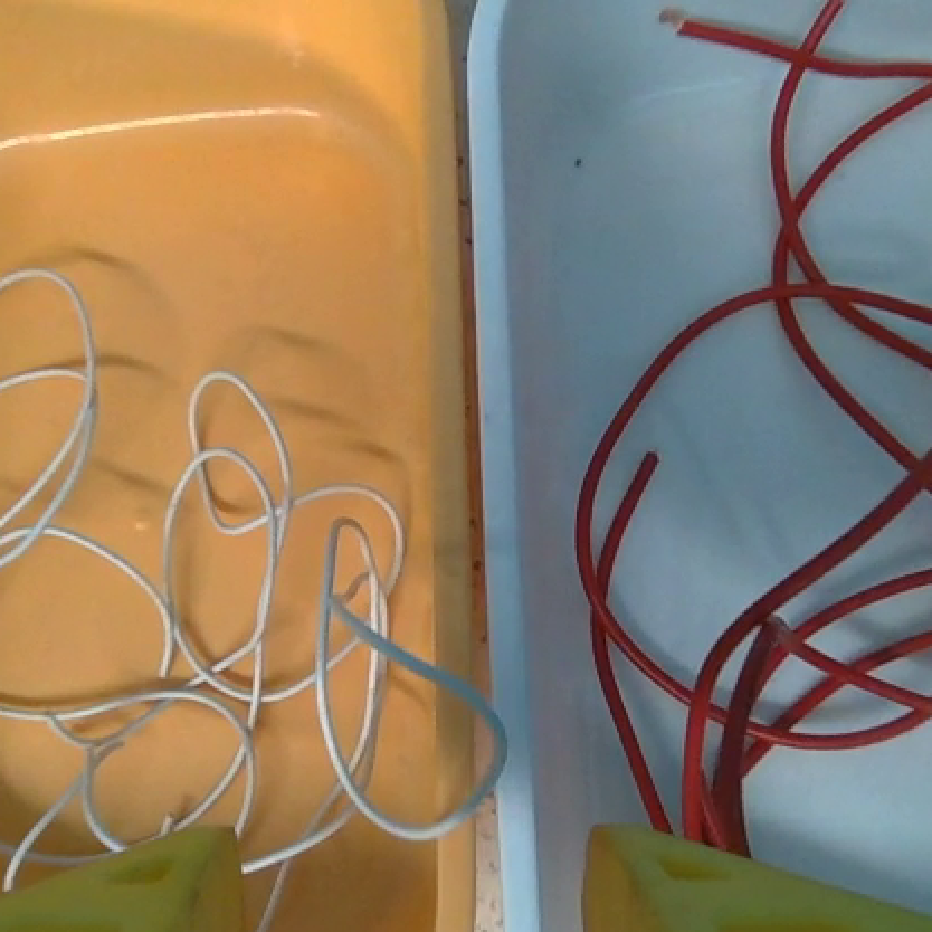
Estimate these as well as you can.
With respect to the gripper, is the orange tub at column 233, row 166 located on the left or on the right?

left

How far left or right should I steer the arm to line up with the white oblong plastic tray at column 615, row 132?

About 5.0 centimeters to the right.

From the tips of the fingers, how far forward along the approach axis is the white oblong plastic tray at column 615, row 132?

The white oblong plastic tray at column 615, row 132: 16.2 centimeters.

How far does the TCP still need to travel forward to reach the level of the orange tub?

The orange tub: 17.7 centimeters.

